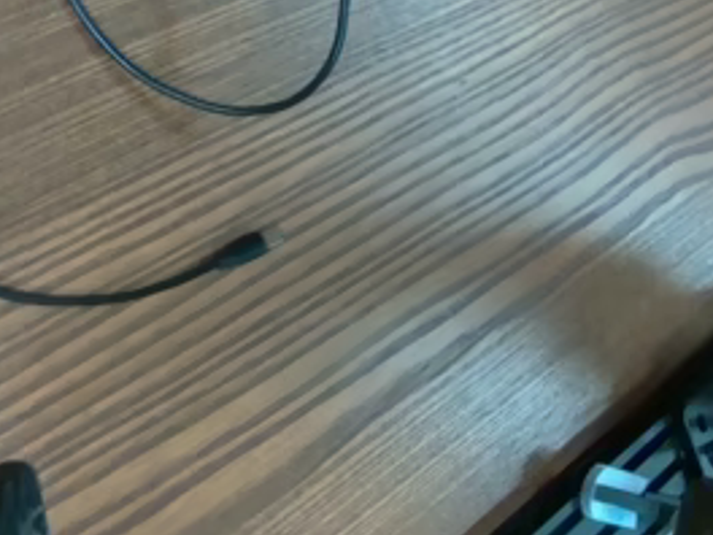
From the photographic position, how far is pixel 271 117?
13.84 inches

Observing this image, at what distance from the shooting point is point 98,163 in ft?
1.051

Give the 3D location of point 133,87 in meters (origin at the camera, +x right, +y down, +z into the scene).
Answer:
(-0.083, -0.067, 0.324)

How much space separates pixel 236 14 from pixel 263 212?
79 mm

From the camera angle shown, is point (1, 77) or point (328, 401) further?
point (328, 401)

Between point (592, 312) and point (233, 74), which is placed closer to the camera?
point (233, 74)

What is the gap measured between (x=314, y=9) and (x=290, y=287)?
11.5 centimetres

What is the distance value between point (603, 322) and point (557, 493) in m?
0.088

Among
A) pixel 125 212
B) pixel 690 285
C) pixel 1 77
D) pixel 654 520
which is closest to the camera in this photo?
pixel 1 77

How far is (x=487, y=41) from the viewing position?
40.0cm

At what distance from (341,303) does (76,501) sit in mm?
128

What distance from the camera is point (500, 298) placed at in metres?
0.418

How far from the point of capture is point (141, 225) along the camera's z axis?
13.00 inches

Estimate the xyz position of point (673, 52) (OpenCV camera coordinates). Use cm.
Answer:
(17.1, -11.6, 46.2)

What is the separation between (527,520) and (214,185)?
8.77 inches

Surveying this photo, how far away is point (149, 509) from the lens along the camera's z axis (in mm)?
342

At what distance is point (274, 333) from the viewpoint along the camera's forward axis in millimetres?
361

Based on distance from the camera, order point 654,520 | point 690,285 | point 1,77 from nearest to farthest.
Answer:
point 1,77
point 654,520
point 690,285

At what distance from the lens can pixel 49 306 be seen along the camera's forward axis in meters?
0.317

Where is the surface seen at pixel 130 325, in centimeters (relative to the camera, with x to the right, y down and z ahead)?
(-8.4, 2.1, 33.2)

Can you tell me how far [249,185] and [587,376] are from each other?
20.8cm

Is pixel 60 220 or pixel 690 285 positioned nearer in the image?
pixel 60 220

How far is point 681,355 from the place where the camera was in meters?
0.484
